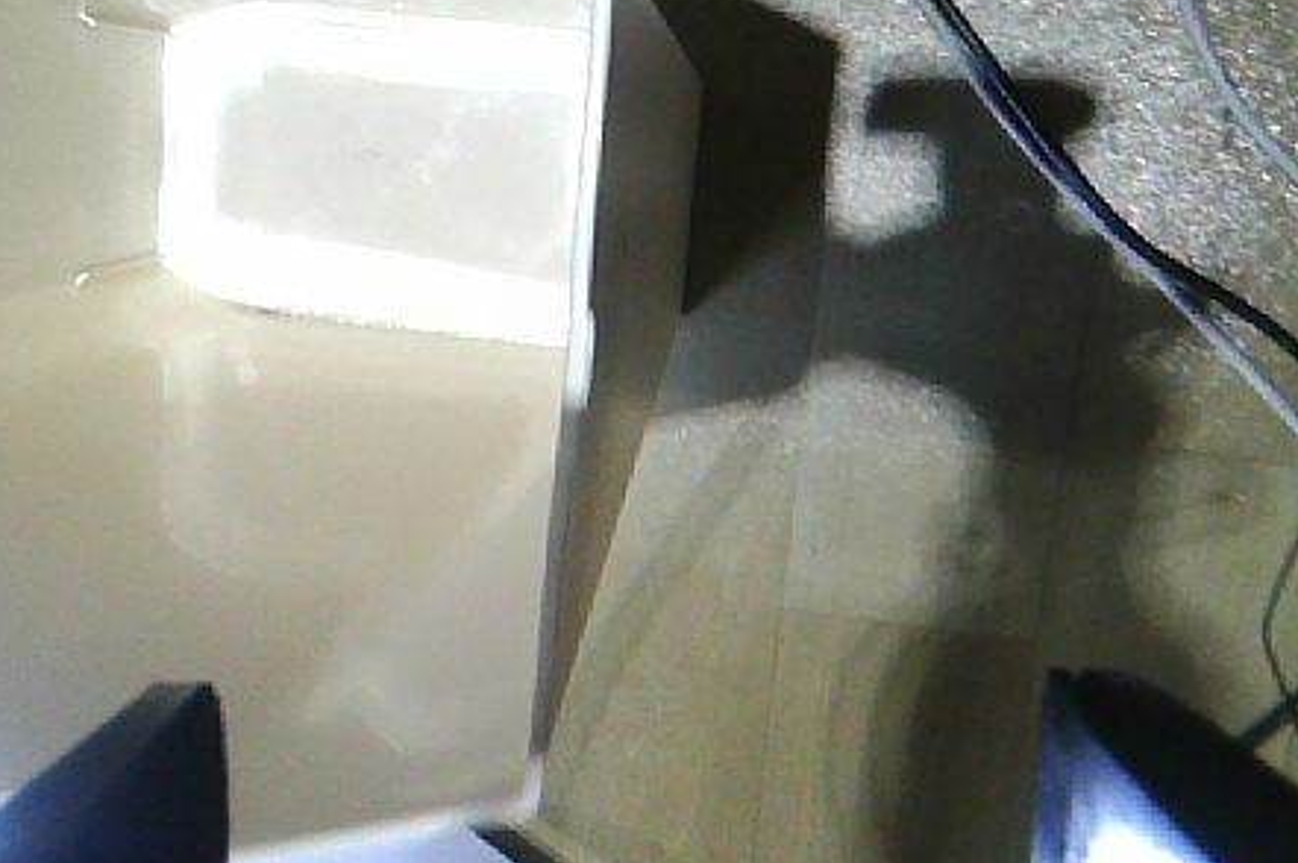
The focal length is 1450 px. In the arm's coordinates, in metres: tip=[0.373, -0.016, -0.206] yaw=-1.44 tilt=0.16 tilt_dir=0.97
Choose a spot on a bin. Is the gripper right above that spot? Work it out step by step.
Bin: pixel (57, 441)
Where the gripper would land: (783, 164)
Offset right in the image ≈ -0.235 m
Offset up in the image ≈ -0.079 m
Image right, in the arm's axes = (cos(yaw), sin(yaw)) = (cos(-1.44), sin(-1.44)) = (0.130, -0.991)
Image up, in the arm's axes = (-sin(yaw), cos(yaw)) = (0.991, 0.130)
Move = offset right × image right + offset up × image up = -0.235 × (0.130, -0.991) + (-0.079) × (0.991, 0.130) = (-0.109, 0.223) m
New position = tip + move = (0.373, -0.016) + (-0.109, 0.223) = (0.264, 0.207) m
Length of the move = √((-0.109)² + 0.223²) = 0.248 m
Lined up (within 0.02 m)? 0.248 ≥ 0.02, so no
